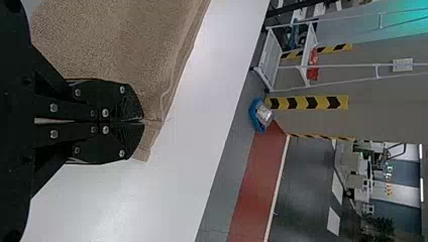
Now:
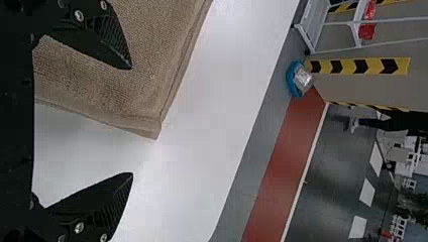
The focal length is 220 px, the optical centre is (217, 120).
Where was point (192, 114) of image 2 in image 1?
[173, 142]
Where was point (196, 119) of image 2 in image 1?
[176, 146]
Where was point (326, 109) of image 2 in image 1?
[287, 142]
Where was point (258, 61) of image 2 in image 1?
[223, 99]
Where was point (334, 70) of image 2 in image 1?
[290, 106]
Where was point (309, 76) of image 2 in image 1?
[269, 111]
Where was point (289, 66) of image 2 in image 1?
[251, 103]
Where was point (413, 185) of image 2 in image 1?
[372, 210]
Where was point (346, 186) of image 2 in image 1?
[313, 215]
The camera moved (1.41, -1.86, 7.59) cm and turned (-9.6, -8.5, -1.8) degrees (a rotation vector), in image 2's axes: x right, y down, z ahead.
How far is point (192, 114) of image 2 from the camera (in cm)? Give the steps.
In image 1: (173, 142)
Lens distortion: small
Corrected for the turn = (173, 142) rotated by (9.6, 8.5, 1.8) degrees = (206, 104)
Parallax in x = 206 - 192 = 14 px
Pixels from centre = 206 - 217 = -11 px
Depth = (focal length * move right - pixels from centre * move ahead) / parallax = (220 * 1.41 - (-11) * 7.59) / 14 = (310.2 - (-83.49)) / 14 = 393.69 / 14 = 28.1 cm
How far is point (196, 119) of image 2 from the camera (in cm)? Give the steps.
In image 1: (176, 146)
Lens distortion: small
Corrected for the turn = (176, 146) rotated by (9.6, 8.5, 1.8) degrees = (209, 108)
Parallax in x = 209 - 196 = 13 px
Pixels from centre = 209 - 217 = -8 px
Depth = (focal length * move right - pixels from centre * move ahead) / parallax = (220 * 1.41 - (-8) * 7.59) / 13 = (310.2 - (-60.72)) / 13 = 370.92 / 13 = 28.5 cm
